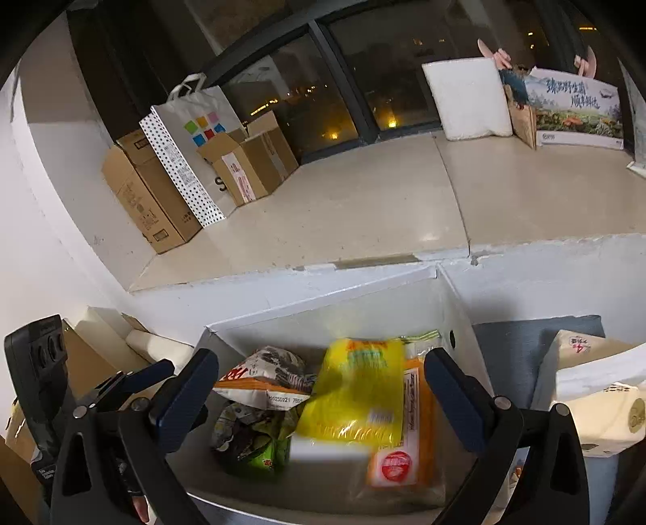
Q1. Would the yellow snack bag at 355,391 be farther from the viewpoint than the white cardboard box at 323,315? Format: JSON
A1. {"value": false}

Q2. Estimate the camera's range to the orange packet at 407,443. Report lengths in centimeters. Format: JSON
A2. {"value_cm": 16}

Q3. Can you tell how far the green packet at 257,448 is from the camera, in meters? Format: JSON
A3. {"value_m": 0.22}

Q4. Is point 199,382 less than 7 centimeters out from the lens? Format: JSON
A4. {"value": false}

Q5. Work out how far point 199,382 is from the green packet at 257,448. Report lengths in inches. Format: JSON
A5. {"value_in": 8}

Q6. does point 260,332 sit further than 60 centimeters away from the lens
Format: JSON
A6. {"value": false}

